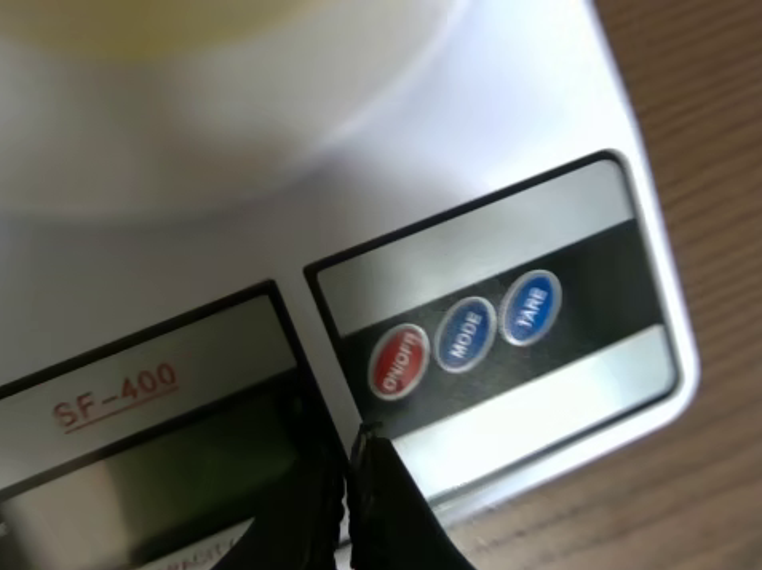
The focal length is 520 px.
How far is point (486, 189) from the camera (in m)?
0.099
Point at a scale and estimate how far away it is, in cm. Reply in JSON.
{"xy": [155, 273], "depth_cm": 9.1}
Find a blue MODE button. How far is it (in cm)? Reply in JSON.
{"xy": [468, 334], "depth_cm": 10.2}
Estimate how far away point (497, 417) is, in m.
0.105
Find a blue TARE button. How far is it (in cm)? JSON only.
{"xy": [529, 307], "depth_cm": 10.3}
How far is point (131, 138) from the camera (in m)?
0.081
